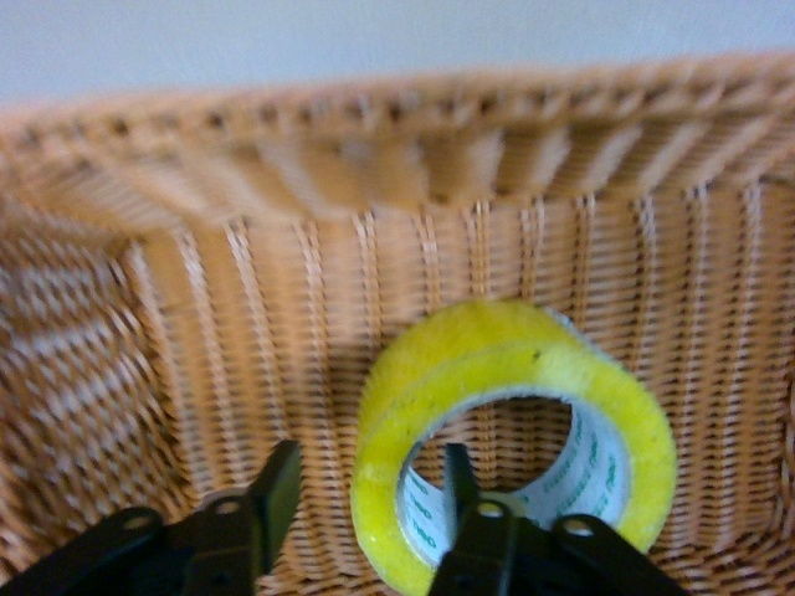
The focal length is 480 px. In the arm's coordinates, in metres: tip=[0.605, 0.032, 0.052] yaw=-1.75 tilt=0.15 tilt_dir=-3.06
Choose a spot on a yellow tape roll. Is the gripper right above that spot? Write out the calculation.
Yellow tape roll: pixel (478, 353)
Where the gripper would land: (371, 485)
Error right in the image ≈ 0.036 m
Error up in the image ≈ 0.047 m
Image right, in the arm's axes = (cos(yaw), sin(yaw)) = (cos(-1.75), sin(-1.75)) = (-0.178, -0.984)
Image up, in the arm's axes = (-sin(yaw), cos(yaw)) = (0.984, -0.178)
Move = error right · image right + error up · image up = 0.036 · (-0.178, -0.984) + 0.047 · (0.984, -0.178) = (0.040, -0.044) m
Target = tip + move = (0.605, 0.032) + (0.040, -0.044) = (0.645, -0.012) m
Distance to move = √(0.040² + (-0.044)²) = 0.059 m
Lined up (within 0.02 m)? 0.059 ≥ 0.02, so no
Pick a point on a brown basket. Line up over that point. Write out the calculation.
Brown basket: pixel (216, 257)
Where the gripper would land: (371, 485)
Error right in the image ≈ -0.059 m
Error up in the image ≈ 0.074 m
Image right, in the arm's axes = (cos(yaw), sin(yaw)) = (cos(-1.75), sin(-1.75)) = (-0.178, -0.984)
Image up, in the arm's axes = (-sin(yaw), cos(yaw)) = (0.984, -0.178)
Move = error right · image right + error up · image up = -0.059 · (-0.178, -0.984) + 0.074 · (0.984, -0.178) = (0.083, 0.045) m
Target = tip + move = (0.605, 0.032) + (0.083, 0.045) = (0.688, 0.077) m
Distance to move = √(0.083² + 0.045²) = 0.094 m
Lined up before moving (within 0.02 m)? 0.094 ≥ 0.02, so no
